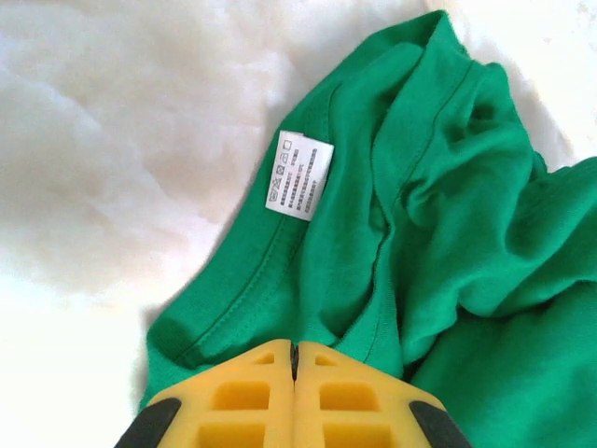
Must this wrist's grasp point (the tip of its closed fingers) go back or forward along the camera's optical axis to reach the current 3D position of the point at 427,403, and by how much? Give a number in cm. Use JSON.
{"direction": "back", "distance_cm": 3.0}

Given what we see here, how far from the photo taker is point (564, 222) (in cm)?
13.5

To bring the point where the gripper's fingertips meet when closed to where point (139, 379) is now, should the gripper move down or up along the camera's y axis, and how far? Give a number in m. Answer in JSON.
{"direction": "down", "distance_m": 0.021}

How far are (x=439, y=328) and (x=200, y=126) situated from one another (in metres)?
0.127

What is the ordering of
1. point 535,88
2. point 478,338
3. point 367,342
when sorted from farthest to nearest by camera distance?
1. point 535,88
2. point 478,338
3. point 367,342

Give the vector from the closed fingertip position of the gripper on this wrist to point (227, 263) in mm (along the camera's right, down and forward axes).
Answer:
(-25, -20, 45)

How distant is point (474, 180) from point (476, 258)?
32 millimetres

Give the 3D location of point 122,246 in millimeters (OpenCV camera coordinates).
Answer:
(-58, 7, 125)

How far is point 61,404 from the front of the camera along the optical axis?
4.68 inches

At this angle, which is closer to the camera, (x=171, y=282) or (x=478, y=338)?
(x=171, y=282)

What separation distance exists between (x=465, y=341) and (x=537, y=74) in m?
0.204

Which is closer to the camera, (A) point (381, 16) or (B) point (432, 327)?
(B) point (432, 327)

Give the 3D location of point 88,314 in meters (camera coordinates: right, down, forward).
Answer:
(-0.068, 0.029, 0.121)

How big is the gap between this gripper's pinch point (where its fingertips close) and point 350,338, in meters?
0.045

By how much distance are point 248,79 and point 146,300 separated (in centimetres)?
9.2

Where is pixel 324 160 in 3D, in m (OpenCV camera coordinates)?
(0.012, -0.025, 0.138)

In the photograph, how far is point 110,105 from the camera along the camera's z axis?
0.392 feet

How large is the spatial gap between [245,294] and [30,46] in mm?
103

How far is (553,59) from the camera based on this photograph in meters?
0.263

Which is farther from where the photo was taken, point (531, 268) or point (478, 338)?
point (478, 338)

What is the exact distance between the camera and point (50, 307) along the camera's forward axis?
0.115 metres

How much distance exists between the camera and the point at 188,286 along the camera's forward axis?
0.451 feet

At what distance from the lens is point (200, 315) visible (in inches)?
5.26

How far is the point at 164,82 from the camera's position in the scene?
0.418 feet

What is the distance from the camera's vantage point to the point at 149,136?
4.97 inches

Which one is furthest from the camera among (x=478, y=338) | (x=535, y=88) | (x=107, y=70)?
(x=535, y=88)
